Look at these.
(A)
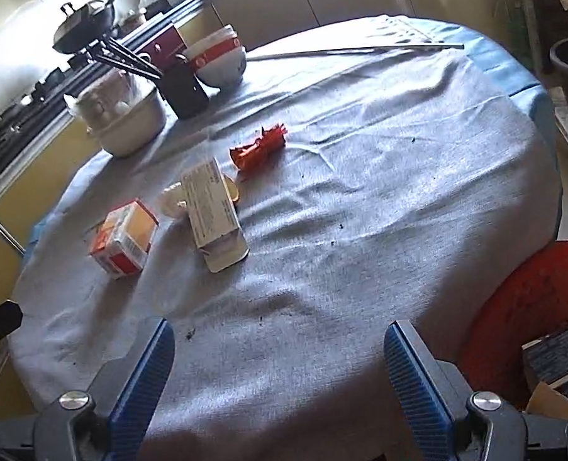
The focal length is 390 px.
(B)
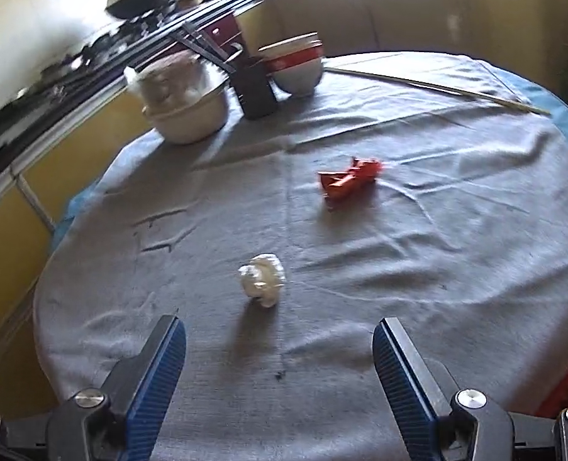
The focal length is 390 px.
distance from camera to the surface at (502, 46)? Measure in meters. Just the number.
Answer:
1.301
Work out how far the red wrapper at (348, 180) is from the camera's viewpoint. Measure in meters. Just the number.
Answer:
0.440
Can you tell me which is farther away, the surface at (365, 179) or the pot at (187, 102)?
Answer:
pot at (187, 102)
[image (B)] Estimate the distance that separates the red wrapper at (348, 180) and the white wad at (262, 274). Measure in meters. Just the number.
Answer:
0.157
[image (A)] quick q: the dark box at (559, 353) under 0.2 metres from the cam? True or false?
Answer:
False.
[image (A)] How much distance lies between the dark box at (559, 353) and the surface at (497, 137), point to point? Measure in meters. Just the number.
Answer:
0.213
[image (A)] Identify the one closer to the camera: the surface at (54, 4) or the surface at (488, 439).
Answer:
surface at (488, 439)
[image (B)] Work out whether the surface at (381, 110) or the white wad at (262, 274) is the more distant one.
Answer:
surface at (381, 110)
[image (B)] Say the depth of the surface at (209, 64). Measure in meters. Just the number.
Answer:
0.679
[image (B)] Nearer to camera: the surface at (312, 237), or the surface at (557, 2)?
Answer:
surface at (312, 237)
